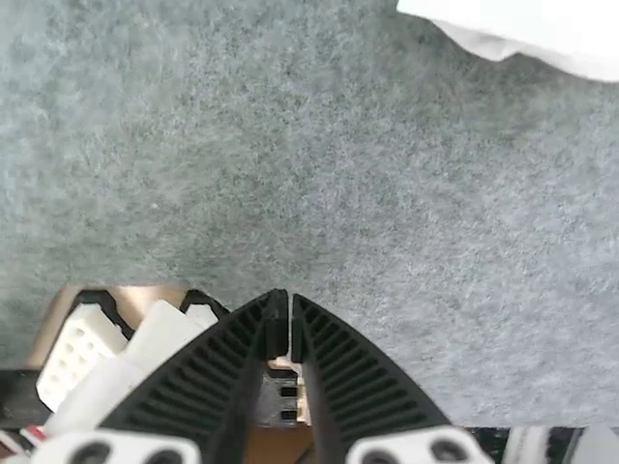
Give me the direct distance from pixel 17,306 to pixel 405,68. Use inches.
Roughly 8.8 in in a straight line.
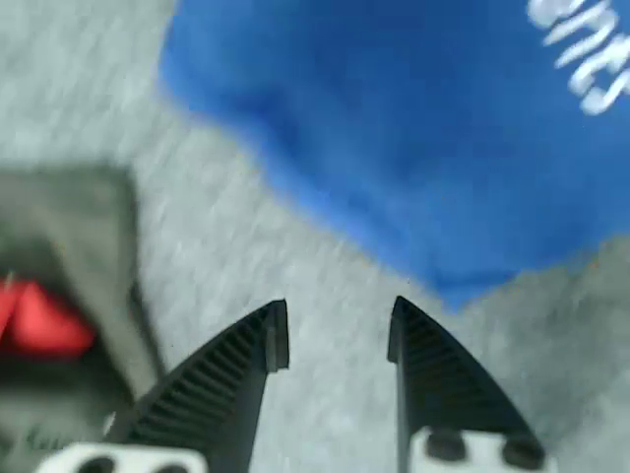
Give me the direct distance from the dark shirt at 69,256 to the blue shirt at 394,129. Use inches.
Roughly 5.7 in in a straight line.
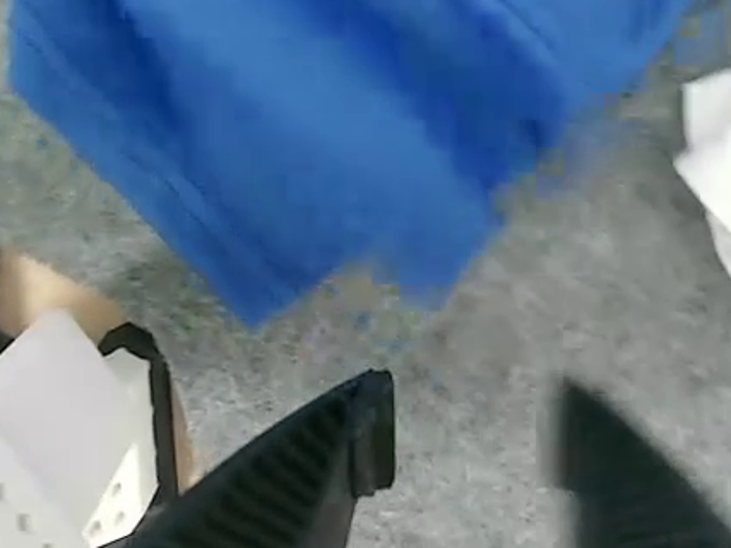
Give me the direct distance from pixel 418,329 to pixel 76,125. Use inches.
Roughly 4.3 in in a straight line.
